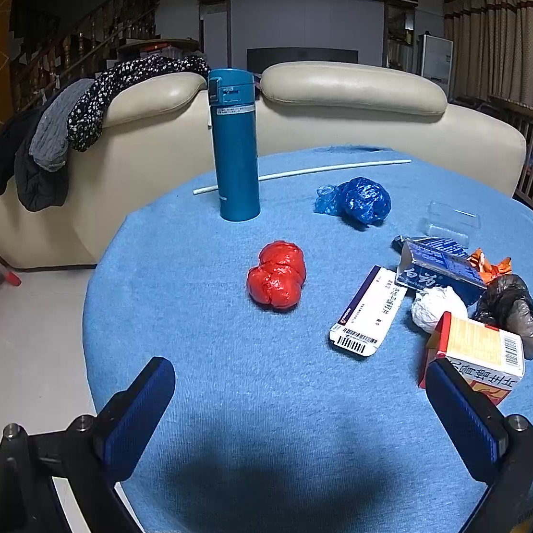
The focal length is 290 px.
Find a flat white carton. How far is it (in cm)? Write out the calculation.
Location: (369, 313)
Endpoints: (352, 300), (390, 326)
Size in pixels = sqrt((390 - 352)^2 + (326 - 300)^2) = 46 px
Physical size ≈ 4.7 cm
Depth = focal length * physical size / size in pixels = 290 * 4.7 / 46 = 29.6 cm
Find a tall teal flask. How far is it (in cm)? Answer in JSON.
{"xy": [234, 143], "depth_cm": 39.8}
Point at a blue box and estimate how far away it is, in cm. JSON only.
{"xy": [441, 268], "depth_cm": 28.5}
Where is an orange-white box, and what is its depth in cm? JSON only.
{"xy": [481, 349], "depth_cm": 19.8}
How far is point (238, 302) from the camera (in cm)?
31.9
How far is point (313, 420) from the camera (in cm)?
21.2
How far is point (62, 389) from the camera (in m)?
0.88
